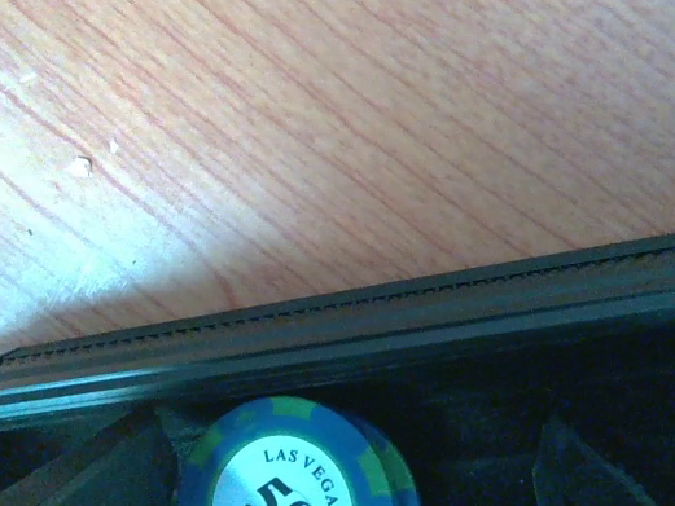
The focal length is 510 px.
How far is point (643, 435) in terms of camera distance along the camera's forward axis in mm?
93

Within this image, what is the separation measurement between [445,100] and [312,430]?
0.062 m

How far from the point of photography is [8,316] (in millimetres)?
117

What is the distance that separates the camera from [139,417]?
84 millimetres

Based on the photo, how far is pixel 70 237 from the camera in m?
0.110

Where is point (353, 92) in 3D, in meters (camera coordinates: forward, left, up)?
(0.094, -0.003, 0.030)

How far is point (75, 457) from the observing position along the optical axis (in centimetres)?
7.0

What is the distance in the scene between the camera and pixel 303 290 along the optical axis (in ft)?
0.343

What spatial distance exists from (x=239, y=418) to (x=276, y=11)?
7.3 centimetres

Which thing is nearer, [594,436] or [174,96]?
[594,436]

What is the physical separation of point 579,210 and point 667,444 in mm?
47

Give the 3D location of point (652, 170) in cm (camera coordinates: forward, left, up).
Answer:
(8.9, -5.6, 1.5)

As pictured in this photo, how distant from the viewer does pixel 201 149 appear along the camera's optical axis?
101 mm

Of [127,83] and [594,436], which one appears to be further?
[127,83]

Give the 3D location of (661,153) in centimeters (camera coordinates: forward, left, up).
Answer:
(8.8, -5.7, 1.8)

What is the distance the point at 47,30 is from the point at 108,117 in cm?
2.0

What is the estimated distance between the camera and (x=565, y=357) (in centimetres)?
9.3

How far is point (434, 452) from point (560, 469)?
0.084 ft

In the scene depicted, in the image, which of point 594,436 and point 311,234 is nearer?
point 594,436

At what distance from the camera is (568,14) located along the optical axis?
0.281 feet

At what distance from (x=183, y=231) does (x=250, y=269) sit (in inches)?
0.63
